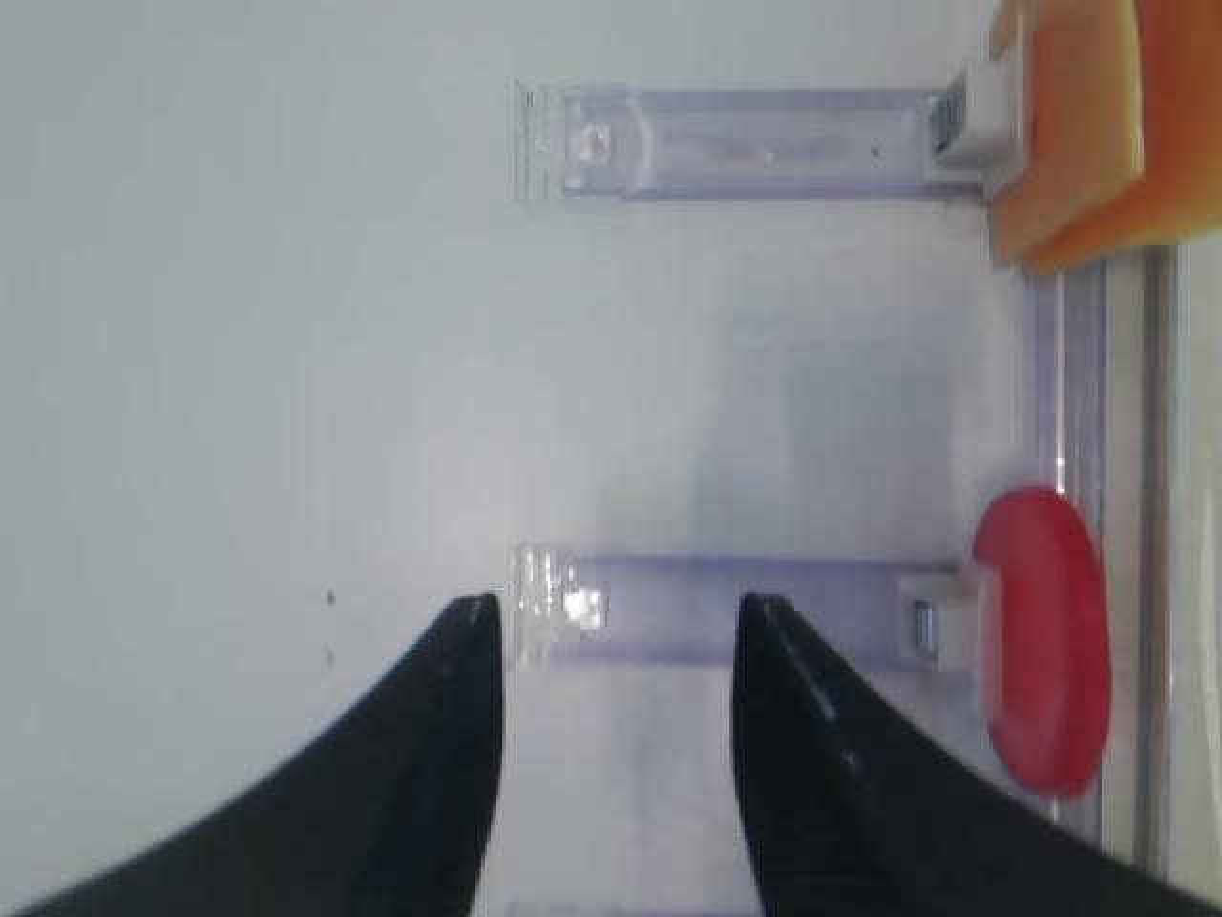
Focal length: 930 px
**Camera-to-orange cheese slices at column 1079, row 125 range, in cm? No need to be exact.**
24cm or so.

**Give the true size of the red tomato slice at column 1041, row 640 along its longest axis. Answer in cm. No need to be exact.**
Probably 8cm.

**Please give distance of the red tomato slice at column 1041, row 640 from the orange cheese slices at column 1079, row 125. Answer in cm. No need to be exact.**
Looks like 13cm.

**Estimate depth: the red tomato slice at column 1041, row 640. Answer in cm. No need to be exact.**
Its depth is about 24cm.

